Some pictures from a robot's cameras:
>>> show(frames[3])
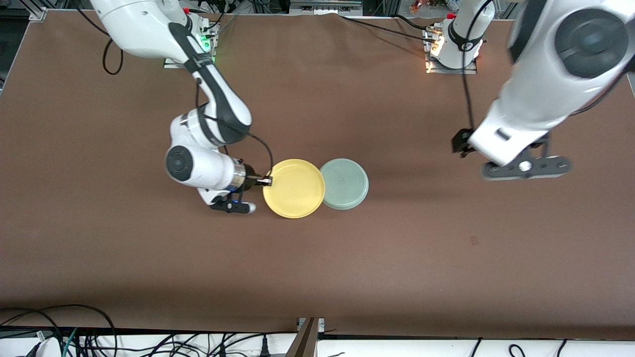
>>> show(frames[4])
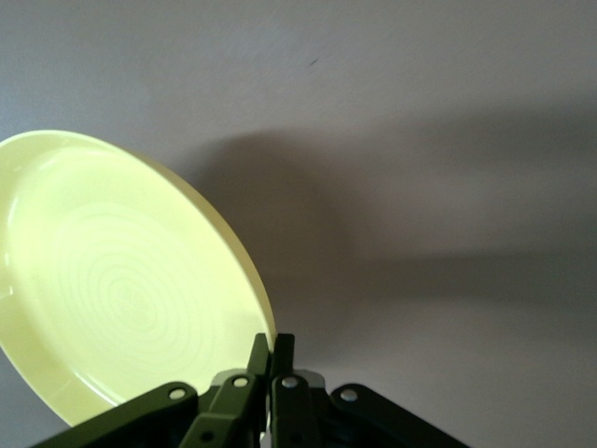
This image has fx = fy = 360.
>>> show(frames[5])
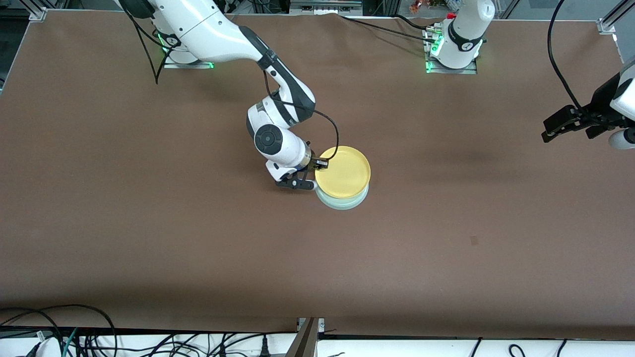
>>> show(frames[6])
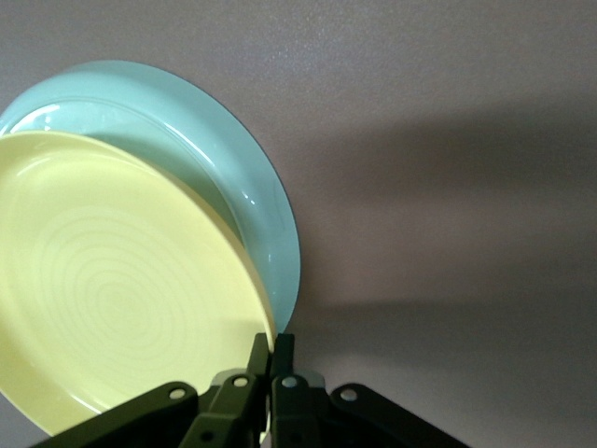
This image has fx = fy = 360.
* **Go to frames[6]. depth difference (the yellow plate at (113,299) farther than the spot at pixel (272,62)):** 4.9 cm
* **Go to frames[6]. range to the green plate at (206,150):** 14.6 cm
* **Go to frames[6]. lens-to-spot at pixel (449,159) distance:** 13.5 cm
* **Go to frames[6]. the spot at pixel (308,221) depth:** 15.7 cm
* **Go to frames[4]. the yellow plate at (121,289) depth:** 19.1 cm
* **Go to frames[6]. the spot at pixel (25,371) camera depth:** 21.2 cm
